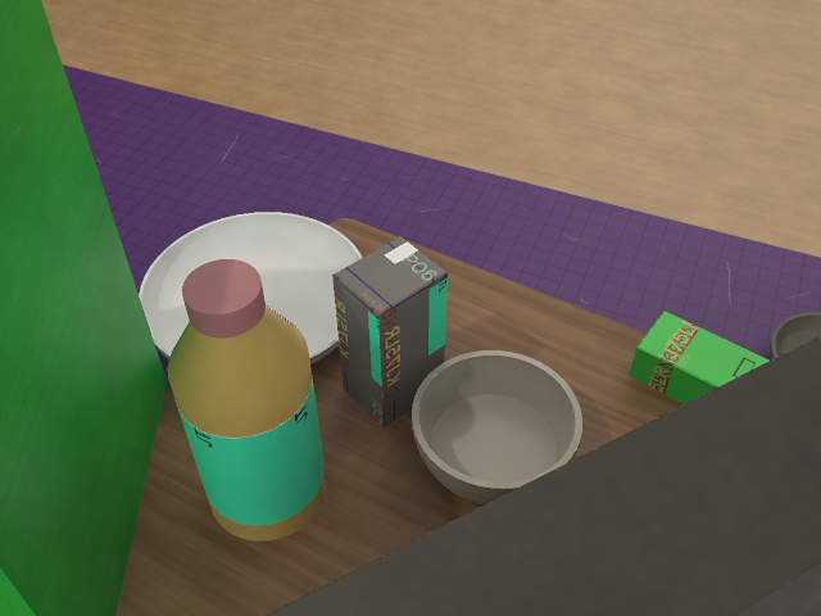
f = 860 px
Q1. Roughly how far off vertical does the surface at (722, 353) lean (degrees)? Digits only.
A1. 90

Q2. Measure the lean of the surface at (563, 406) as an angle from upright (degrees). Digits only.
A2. 9

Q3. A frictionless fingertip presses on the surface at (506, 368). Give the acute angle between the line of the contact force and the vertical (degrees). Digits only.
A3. 81

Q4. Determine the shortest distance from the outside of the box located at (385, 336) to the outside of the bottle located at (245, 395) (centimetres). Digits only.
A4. 3.7

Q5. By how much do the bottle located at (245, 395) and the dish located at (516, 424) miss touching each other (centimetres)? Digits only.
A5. 4.5

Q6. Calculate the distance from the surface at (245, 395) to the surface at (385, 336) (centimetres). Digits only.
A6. 8.9

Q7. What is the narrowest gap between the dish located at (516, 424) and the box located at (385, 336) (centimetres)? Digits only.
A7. 0.5

